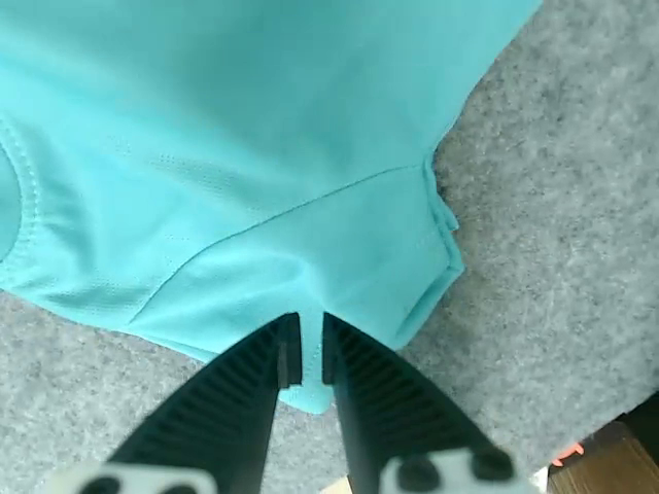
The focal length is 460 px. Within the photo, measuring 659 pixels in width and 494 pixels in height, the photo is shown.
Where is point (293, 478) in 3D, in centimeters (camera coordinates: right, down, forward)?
(-1.8, 12.2, 24.8)

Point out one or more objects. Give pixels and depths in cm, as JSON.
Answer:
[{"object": "teal shirt", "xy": [257, 154], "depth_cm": 16.8}]

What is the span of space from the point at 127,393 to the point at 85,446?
0.145ft

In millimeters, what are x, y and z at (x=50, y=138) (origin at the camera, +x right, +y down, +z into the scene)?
(-95, -38, 160)

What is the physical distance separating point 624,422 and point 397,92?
0.196 meters

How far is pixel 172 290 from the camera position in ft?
0.635

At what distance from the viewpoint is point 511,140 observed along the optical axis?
171 mm

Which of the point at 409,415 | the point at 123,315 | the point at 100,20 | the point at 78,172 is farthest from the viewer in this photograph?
the point at 123,315

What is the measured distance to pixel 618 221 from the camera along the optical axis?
18.8cm

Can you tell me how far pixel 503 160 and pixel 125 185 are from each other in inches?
5.50

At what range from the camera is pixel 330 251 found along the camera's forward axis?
0.189 m

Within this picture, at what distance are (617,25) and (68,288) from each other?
0.223 m

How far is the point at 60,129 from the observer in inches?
6.25

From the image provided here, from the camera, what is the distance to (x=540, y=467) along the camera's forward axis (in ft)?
0.761

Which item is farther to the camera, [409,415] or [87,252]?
[87,252]

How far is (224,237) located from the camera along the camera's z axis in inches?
7.19

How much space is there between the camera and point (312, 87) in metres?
0.158

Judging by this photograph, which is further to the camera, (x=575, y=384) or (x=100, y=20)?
(x=575, y=384)
